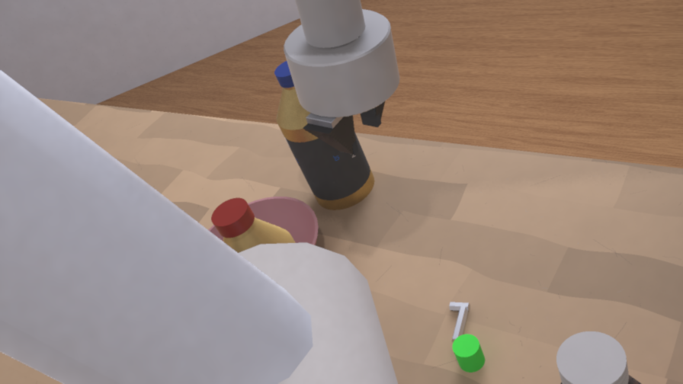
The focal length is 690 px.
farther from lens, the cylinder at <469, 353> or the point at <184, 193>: point at <184, 193>
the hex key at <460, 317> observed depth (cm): 57.5
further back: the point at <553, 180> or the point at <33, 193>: point at <553, 180>
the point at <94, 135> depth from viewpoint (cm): 107.2
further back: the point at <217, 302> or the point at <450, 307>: point at <450, 307>
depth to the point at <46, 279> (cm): 22.2
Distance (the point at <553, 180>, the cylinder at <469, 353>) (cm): 21.6
